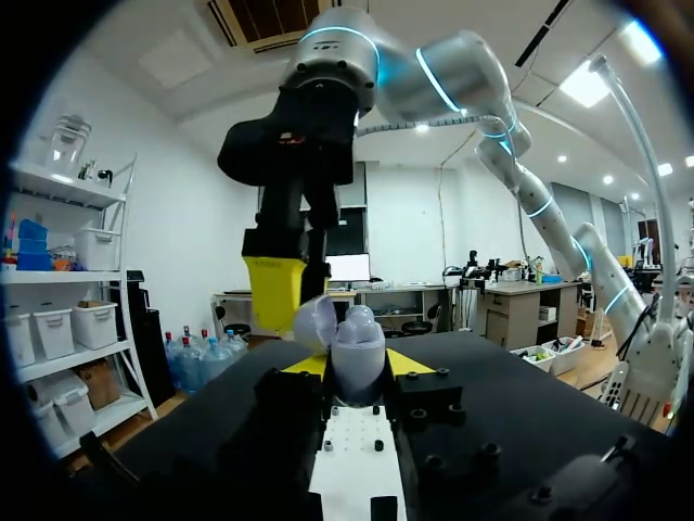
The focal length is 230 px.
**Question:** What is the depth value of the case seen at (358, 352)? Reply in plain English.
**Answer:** From the look of it, the case seen at (358, 352) is 0.3 ft from the camera.

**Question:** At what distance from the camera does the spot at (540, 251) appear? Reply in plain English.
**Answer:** In camera coordinates, the spot at (540, 251) has a depth of 8.9 ft.

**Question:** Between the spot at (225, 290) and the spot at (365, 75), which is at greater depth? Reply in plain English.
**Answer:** Seen from the camera, of the spot at (225, 290) and the spot at (365, 75) the further one is the spot at (225, 290).

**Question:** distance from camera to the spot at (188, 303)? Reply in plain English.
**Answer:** The spot at (188, 303) is at a depth of 6.1 ft.

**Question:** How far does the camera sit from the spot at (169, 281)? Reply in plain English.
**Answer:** From the look of it, the spot at (169, 281) is 5.3 ft from the camera.

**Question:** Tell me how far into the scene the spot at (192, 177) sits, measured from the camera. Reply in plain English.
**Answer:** Measured from the camera, the spot at (192, 177) is 6.1 ft away.

